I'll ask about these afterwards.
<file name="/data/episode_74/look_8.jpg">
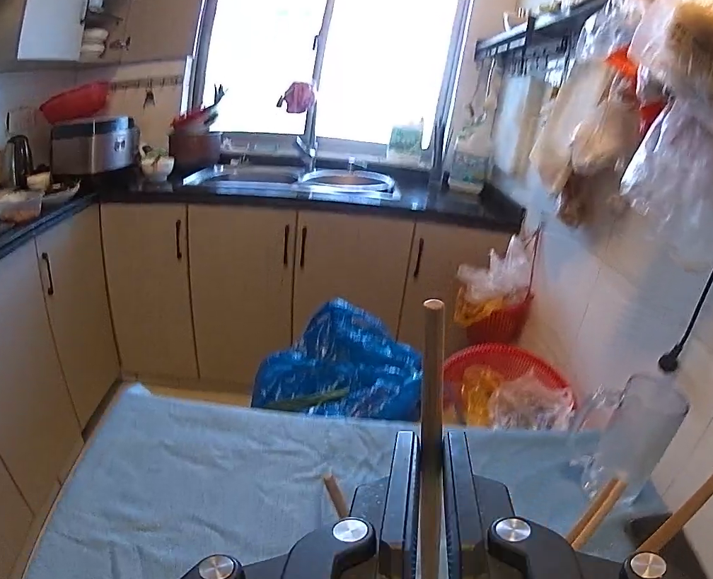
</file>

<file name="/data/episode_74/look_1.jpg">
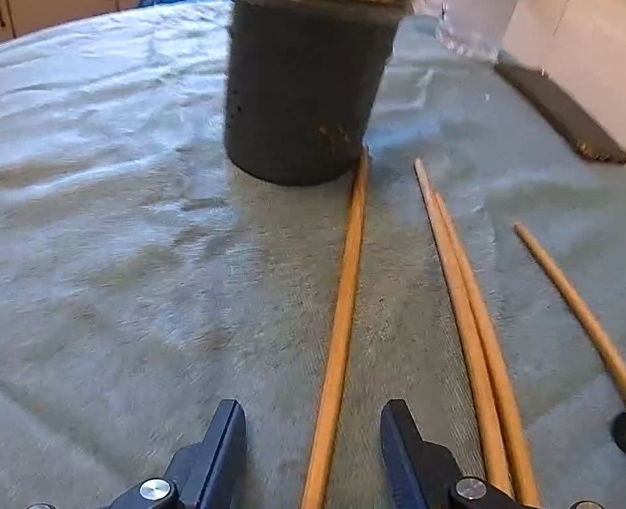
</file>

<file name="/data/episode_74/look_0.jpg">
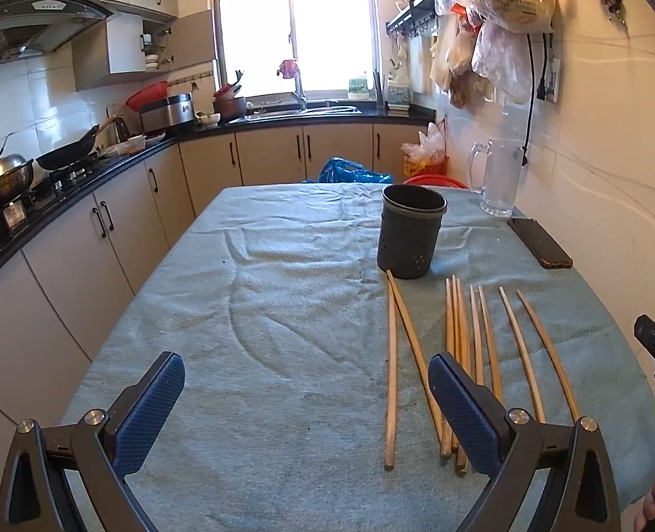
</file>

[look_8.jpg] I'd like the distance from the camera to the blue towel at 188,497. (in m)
0.386 m

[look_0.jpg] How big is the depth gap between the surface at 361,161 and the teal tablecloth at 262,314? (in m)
1.171 m

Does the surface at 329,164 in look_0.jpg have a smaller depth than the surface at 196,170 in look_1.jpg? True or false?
False

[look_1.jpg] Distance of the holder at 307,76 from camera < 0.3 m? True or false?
True

